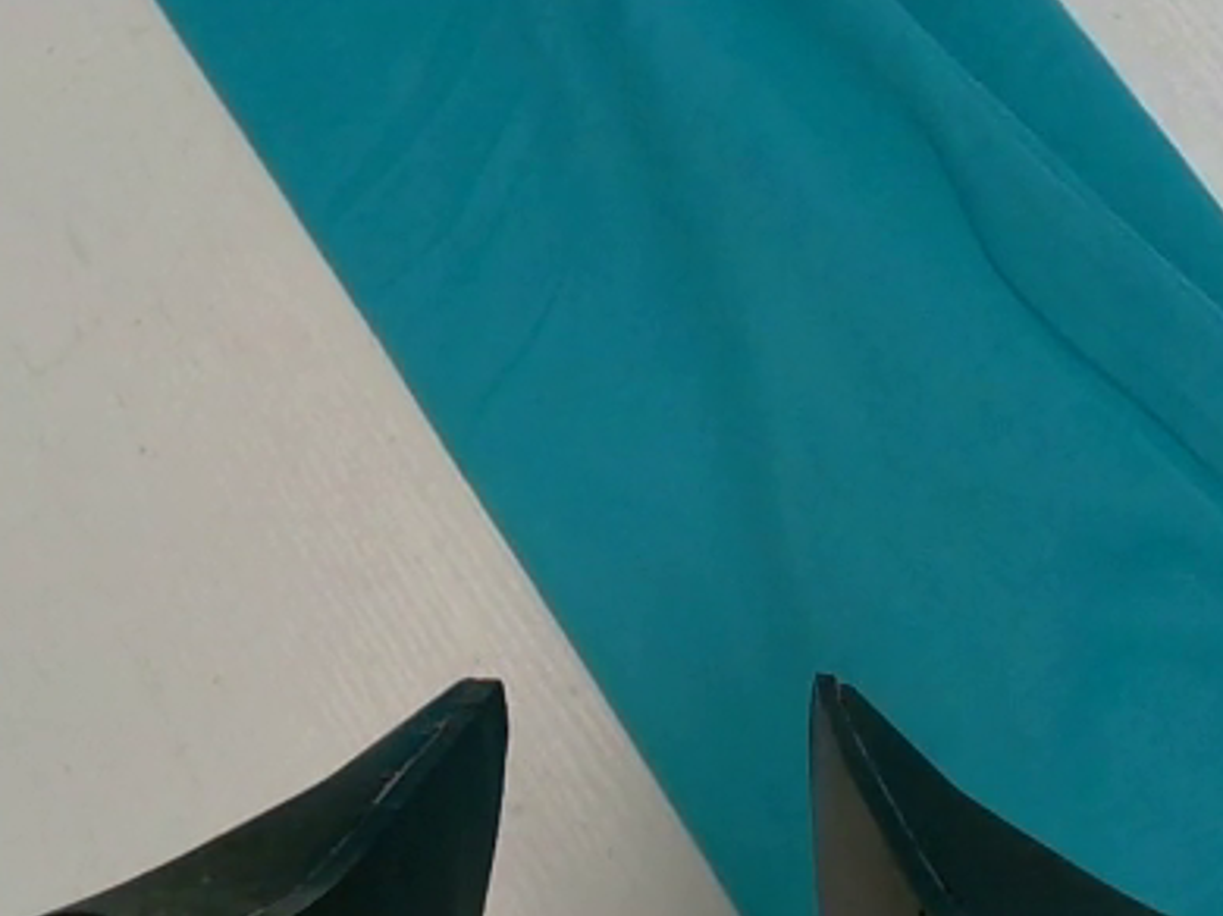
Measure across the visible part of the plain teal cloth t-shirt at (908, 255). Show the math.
True size ≈ 17.2 cm
Edge pixels: (497, 519), (1136, 110)
Apparent size = sqrt((1136 - 497)^2 + (519 - 110)^2) = 759 px
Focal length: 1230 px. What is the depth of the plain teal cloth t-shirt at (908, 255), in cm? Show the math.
Depth = focal length * true size / apparent size = 1230 * 17.2 / 759 = 27.9 cm
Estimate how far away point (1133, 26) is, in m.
0.275
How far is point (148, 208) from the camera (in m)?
0.325
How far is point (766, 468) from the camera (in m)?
0.284
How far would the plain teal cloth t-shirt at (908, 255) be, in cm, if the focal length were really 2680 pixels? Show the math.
Depth = focal length * true size / apparent size = 2680 * 17.2 / 759 = 60.7 cm
